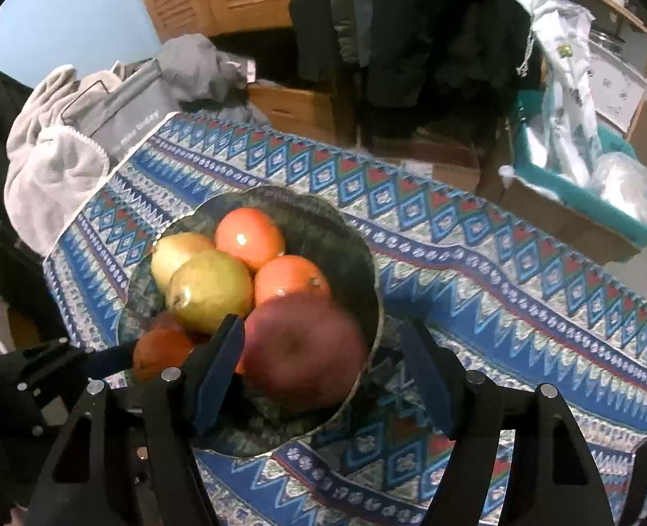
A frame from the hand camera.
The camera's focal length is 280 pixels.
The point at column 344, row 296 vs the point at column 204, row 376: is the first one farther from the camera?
yes

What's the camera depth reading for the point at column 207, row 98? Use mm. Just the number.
633

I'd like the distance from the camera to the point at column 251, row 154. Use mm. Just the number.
345

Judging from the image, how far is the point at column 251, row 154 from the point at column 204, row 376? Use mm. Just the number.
329

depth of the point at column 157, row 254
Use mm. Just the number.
225

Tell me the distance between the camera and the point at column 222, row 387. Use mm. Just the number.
88

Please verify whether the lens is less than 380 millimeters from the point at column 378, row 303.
yes

